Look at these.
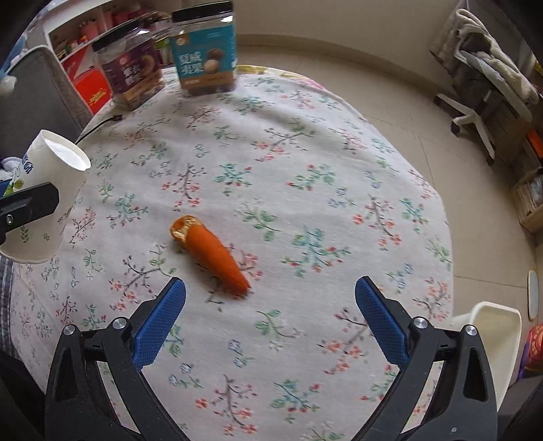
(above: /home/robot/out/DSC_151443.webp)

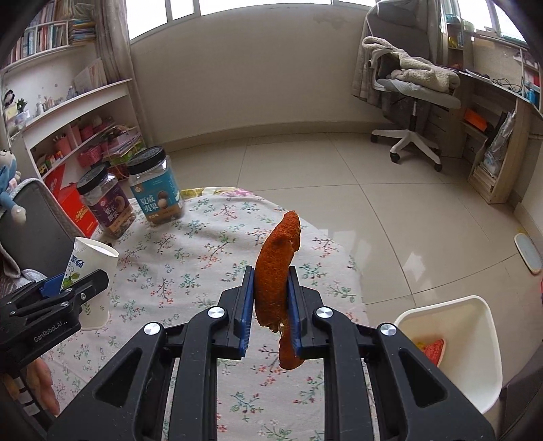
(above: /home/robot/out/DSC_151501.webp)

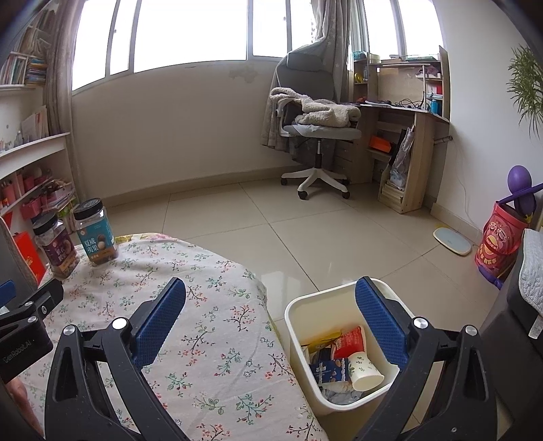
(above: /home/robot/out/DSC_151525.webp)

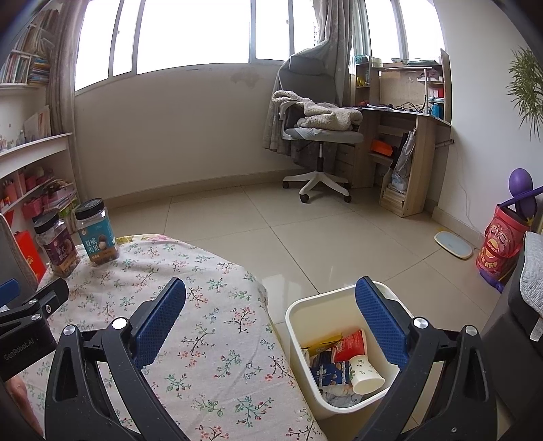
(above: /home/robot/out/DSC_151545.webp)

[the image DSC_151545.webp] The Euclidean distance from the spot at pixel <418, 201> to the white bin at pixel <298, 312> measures 1369 mm.
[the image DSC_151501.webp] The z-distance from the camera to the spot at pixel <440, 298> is 461 mm.
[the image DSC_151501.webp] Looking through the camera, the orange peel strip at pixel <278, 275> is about 103 mm away.
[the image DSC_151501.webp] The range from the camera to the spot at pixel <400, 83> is 776 mm.
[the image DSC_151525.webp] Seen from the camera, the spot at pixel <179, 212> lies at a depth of 1289 mm.
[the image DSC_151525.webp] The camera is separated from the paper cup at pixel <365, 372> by 298 mm.
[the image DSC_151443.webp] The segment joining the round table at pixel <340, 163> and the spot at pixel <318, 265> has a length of 119 mm.
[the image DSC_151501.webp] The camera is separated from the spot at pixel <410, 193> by 847 mm.
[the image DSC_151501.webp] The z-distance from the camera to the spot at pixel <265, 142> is 1405 mm.
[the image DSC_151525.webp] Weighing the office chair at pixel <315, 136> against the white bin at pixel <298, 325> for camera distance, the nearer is the white bin.
